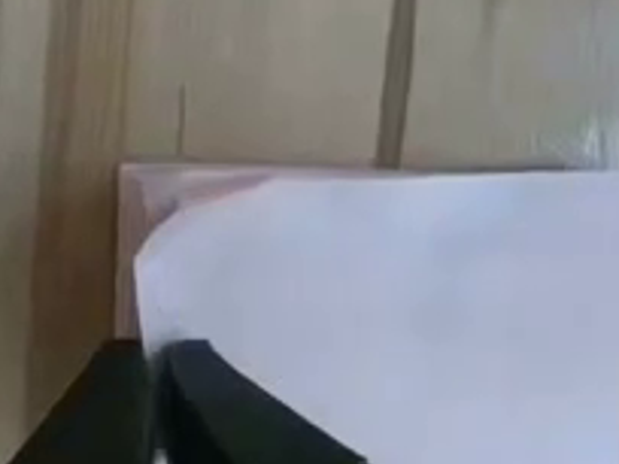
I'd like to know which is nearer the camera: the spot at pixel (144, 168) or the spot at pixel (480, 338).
The spot at pixel (144, 168) is nearer the lens.
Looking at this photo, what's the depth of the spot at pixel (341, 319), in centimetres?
12.9 centimetres from the camera.
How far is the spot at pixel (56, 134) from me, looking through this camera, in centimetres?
The camera is 11.0 centimetres from the spot at pixel (56, 134).
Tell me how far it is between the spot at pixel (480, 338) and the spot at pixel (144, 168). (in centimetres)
5.3 centimetres
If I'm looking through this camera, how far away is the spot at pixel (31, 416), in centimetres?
11.4 centimetres or so.
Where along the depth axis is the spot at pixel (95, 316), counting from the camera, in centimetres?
It's about 11.5 centimetres away.
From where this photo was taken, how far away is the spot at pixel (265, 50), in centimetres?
Roughly 12.0 centimetres.
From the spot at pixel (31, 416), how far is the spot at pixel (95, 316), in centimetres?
The distance is about 1.4 centimetres.
